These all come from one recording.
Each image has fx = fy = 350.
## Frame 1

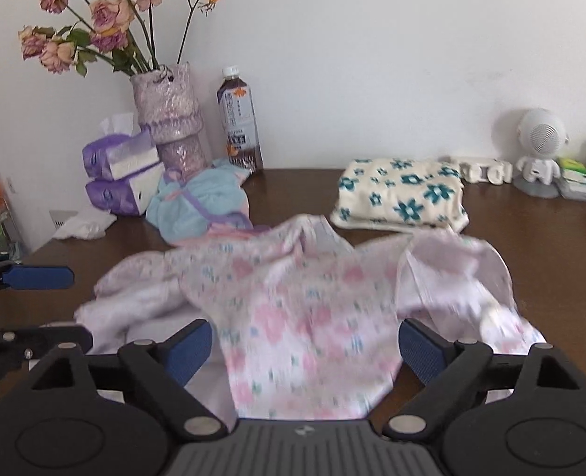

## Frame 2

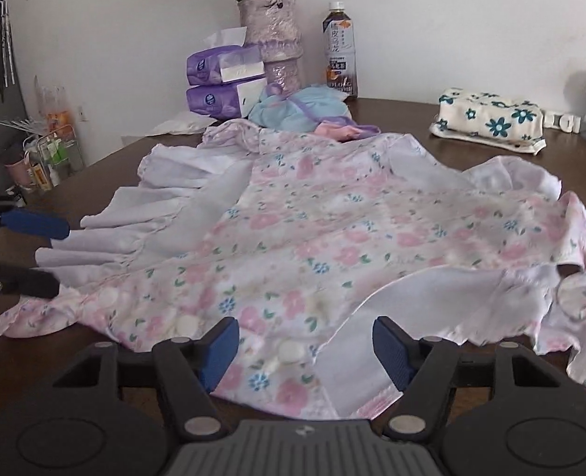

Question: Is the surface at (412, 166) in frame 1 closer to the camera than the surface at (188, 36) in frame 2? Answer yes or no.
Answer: yes

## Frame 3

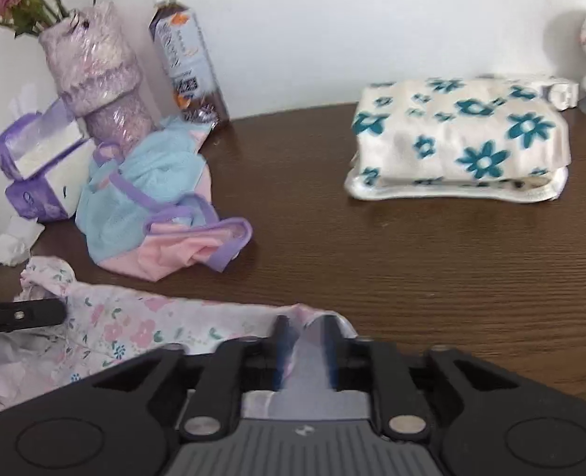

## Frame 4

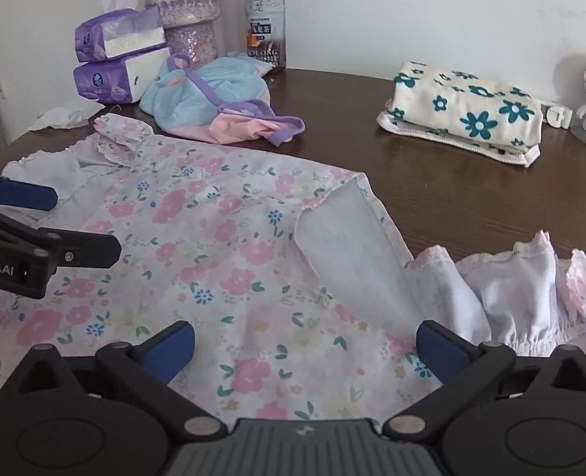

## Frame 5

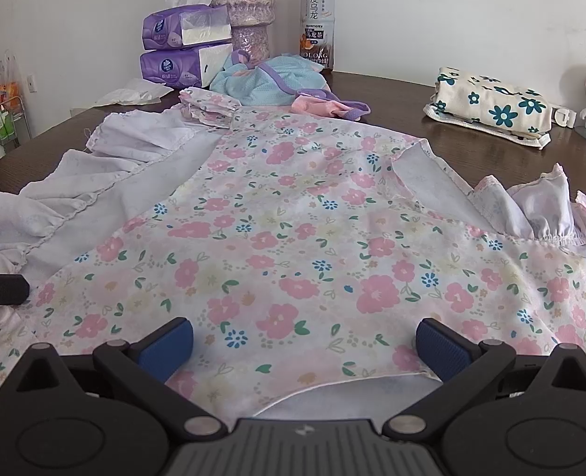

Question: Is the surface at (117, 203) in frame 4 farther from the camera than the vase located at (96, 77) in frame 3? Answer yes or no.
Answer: no

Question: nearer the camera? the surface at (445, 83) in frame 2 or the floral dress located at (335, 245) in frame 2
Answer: floral dress located at (335, 245) in frame 2

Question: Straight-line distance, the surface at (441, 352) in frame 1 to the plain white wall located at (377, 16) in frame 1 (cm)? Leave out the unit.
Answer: 56.8

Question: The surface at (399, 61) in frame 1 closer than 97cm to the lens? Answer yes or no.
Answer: yes

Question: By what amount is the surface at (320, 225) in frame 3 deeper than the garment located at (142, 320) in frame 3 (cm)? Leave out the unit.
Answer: 5.0

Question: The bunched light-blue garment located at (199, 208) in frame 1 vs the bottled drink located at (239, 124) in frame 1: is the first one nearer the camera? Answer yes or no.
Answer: yes

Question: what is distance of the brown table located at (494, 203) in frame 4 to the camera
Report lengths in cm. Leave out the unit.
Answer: 24.2

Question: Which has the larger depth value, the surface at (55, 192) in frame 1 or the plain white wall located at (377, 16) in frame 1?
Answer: surface at (55, 192) in frame 1

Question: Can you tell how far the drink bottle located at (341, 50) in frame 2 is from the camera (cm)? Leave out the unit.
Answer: 62.5

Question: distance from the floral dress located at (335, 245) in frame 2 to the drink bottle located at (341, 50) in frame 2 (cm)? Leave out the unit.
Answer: 54.1

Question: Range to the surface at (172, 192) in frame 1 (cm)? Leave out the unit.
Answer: 60.8

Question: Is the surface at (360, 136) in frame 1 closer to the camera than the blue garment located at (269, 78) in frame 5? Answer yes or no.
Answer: no

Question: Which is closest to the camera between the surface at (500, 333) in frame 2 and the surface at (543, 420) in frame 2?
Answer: surface at (543, 420) in frame 2

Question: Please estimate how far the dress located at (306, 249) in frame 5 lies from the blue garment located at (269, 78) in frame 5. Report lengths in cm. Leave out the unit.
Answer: 34.3

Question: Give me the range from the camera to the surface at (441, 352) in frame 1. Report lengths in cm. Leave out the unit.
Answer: 9.2

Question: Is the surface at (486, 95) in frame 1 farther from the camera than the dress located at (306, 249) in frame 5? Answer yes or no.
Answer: yes

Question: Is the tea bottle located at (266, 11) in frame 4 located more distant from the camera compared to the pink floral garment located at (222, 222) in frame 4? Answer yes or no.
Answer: yes

